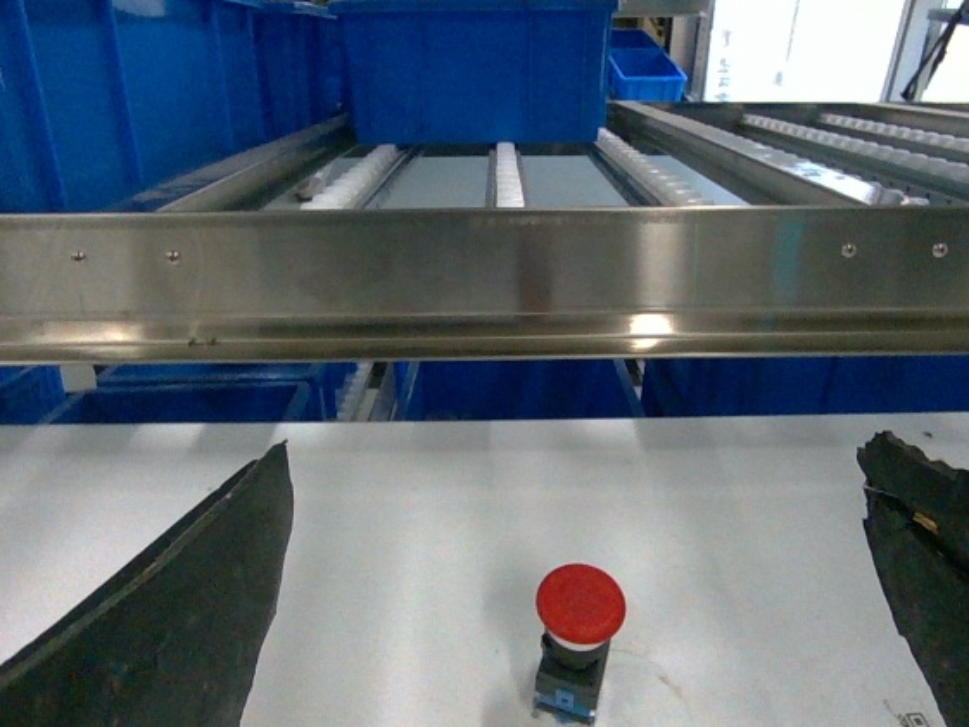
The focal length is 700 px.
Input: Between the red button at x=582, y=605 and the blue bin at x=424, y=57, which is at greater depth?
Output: The blue bin.
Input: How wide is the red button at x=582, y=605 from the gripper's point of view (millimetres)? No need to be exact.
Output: 38 millimeters.
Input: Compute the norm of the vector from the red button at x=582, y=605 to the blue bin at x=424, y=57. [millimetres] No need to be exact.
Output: 741 millimeters.
